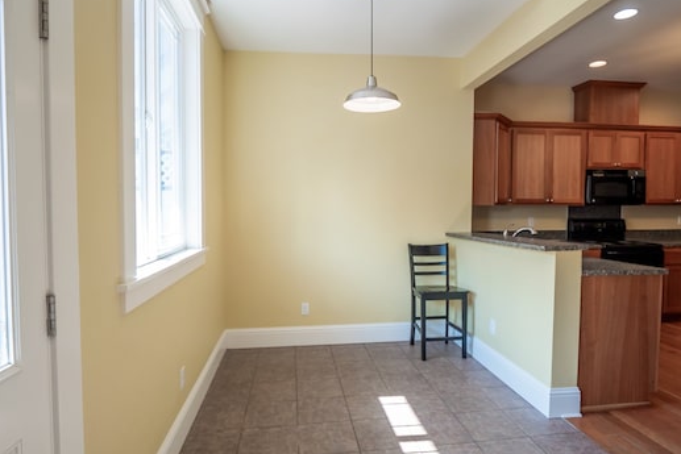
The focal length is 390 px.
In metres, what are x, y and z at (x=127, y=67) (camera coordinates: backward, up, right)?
(-1.51, 0.60, -0.80)

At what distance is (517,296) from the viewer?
2.84m

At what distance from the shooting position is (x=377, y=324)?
3.87m

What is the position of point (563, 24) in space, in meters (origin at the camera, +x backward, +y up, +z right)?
(-2.46, 1.29, 1.42)

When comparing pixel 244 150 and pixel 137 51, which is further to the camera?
pixel 244 150

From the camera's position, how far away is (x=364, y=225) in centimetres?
383

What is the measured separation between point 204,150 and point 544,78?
375 centimetres

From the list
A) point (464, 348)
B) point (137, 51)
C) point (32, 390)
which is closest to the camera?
point (32, 390)

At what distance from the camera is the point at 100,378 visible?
1.31 m

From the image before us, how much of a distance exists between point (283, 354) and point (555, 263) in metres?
2.36

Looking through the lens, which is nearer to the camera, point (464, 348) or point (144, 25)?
point (144, 25)

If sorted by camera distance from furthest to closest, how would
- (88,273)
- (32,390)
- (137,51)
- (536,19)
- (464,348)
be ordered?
(464,348)
(536,19)
(137,51)
(88,273)
(32,390)

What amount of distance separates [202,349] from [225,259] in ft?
3.55

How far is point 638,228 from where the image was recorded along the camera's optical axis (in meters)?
4.90

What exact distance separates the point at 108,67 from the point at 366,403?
235 centimetres

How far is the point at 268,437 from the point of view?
2.25m

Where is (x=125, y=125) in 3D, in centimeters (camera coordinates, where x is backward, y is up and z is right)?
(-151, 38, -81)

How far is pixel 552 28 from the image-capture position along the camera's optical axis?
252cm

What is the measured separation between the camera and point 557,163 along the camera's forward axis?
435 cm

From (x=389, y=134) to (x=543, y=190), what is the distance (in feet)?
6.39

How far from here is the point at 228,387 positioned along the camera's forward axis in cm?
289

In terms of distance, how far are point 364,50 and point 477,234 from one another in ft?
6.59

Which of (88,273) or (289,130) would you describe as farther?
(289,130)
